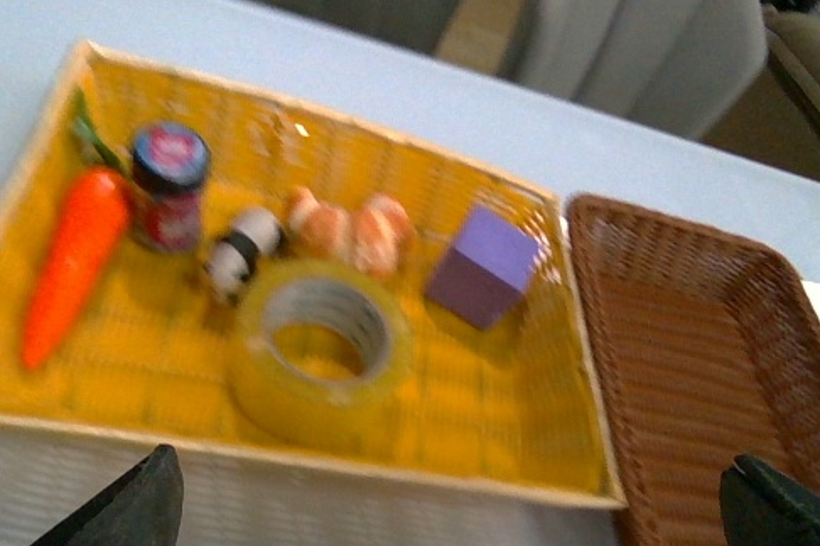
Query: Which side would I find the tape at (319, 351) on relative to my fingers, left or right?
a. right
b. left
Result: b
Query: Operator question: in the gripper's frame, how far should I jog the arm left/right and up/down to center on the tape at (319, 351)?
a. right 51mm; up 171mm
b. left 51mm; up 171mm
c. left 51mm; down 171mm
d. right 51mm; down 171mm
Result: c
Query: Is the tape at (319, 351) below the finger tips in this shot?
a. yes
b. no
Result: b
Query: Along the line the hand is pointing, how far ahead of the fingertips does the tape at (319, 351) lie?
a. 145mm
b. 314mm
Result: b
